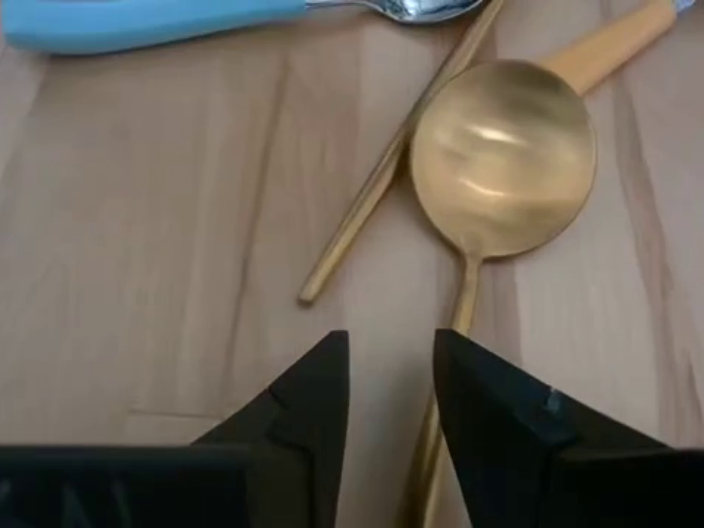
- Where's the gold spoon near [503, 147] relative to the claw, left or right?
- right
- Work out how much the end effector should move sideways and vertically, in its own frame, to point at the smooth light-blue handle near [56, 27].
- 9.2 centimeters to the left, 7.2 centimeters up
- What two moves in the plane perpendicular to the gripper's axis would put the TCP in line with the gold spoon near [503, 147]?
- 3.1 centimeters to the right, 4.1 centimeters up
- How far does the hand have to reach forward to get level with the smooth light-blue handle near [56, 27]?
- 5.1 centimeters
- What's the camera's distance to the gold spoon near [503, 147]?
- 12.2 centimeters
